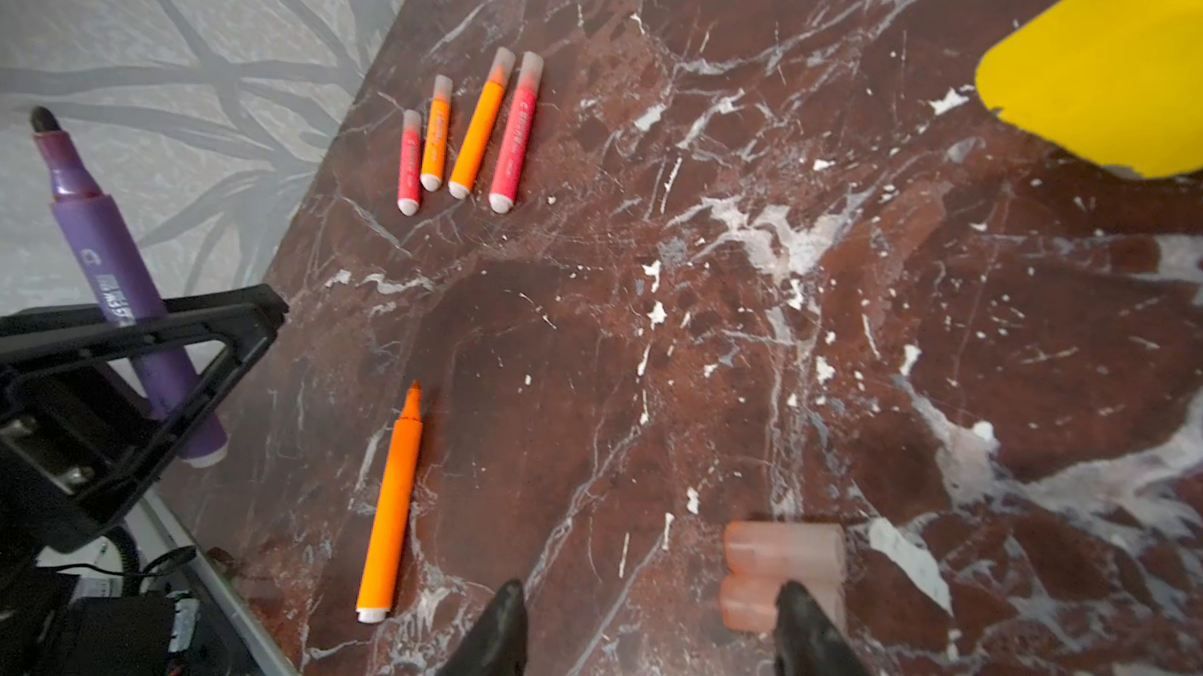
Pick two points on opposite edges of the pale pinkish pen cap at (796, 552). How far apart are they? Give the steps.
Real size: about 3.7 cm
Opposite edges: (724, 551), (844, 553)
Apparent size = sqrt((844 - 724)^2 + (553 - 551)^2) = 120 px
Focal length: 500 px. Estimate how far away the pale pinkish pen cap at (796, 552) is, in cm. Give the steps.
Depth = focal length * real size / apparent size = 500 * 3.7 / 120 = 15.4 cm
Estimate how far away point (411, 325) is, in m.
0.361
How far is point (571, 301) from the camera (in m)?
0.274
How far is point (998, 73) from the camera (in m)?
0.163
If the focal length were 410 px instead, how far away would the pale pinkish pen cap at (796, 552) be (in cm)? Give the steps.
Depth = focal length * real size / apparent size = 410 * 3.7 / 120 = 12.6 cm
